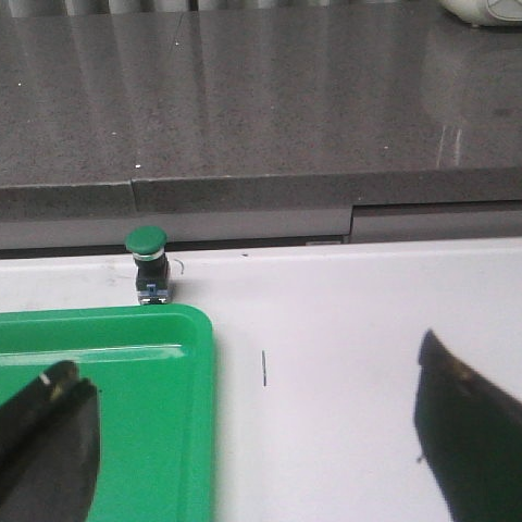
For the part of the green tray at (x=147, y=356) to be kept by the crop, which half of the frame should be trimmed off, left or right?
right
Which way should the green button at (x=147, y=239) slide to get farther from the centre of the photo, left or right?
left
